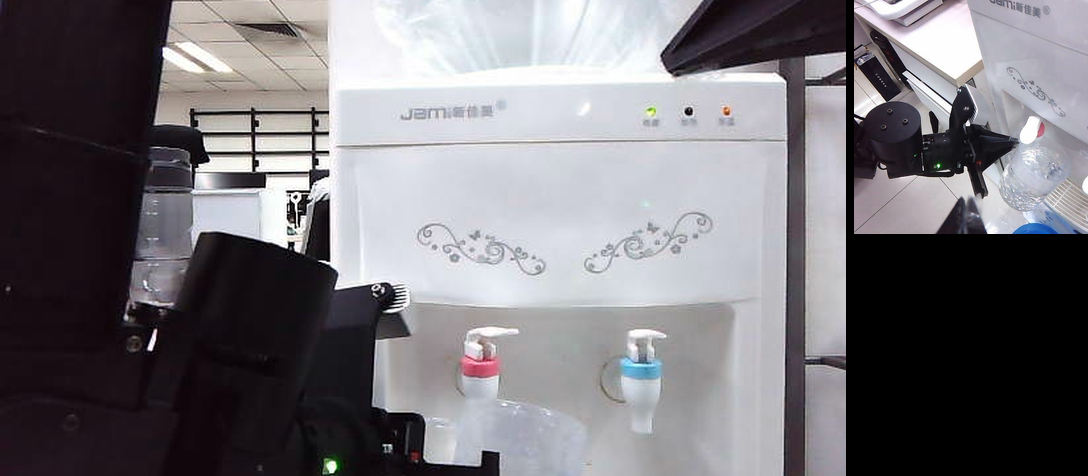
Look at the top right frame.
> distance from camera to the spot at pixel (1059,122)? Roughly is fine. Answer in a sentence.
The spot at pixel (1059,122) is at a depth of 10 inches.
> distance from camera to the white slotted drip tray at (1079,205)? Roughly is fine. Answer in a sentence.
The white slotted drip tray at (1079,205) is at a depth of 16 inches.
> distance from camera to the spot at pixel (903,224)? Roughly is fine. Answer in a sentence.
The spot at pixel (903,224) is at a depth of 46 inches.
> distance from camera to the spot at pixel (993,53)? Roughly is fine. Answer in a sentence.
The spot at pixel (993,53) is at a depth of 10 inches.
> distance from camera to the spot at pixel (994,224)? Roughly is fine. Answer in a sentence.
The spot at pixel (994,224) is at a depth of 40 inches.
